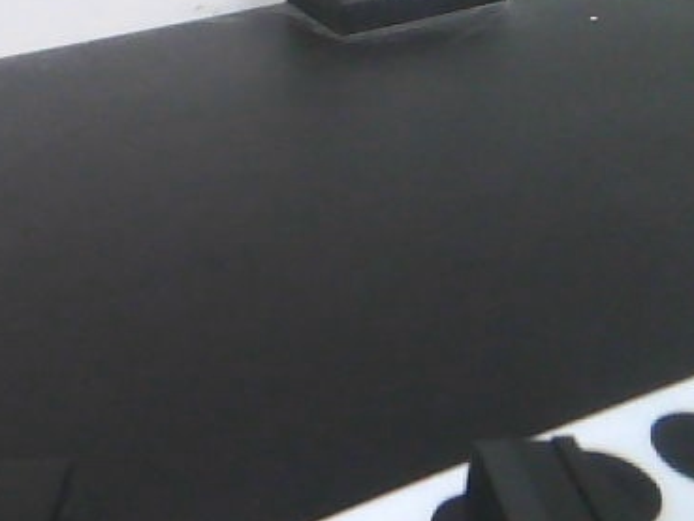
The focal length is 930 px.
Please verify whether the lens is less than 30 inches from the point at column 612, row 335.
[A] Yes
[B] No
[A]
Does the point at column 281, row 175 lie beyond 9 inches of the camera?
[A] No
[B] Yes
[B]
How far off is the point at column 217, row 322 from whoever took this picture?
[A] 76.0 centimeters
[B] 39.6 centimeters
[B]
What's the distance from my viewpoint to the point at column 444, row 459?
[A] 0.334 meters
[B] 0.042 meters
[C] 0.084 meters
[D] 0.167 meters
[A]
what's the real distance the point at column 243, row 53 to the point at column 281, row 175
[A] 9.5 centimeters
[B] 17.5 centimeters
[B]
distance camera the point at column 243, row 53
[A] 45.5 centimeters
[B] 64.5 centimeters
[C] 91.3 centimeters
[B]
